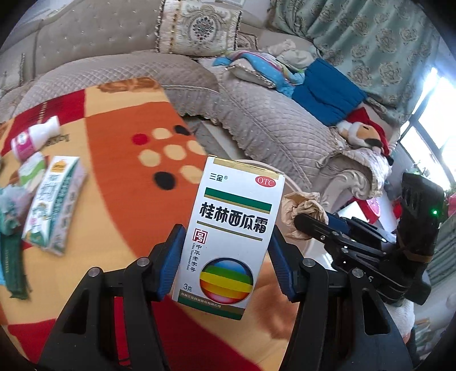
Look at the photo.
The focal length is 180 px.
To tow the wad over to the plush toy, which way should the robot drag it, left or right?
A: left
B: right
-> B
Is it true that the plush toy is closer to the camera than the wad?
A: yes
B: no
-> B
Reading the photo left to right like a line of English text, do you come to the wad before or after the photo's centre?
A: after
B: before
-> A
To fix the centring error on the plush toy, should the camera be rotated right or left?
A: right
B: left
-> A
Would `dist(the wad) < dist(the plush toy)` evaluate to true, with dist measured from the camera?
A: no
B: yes
-> B
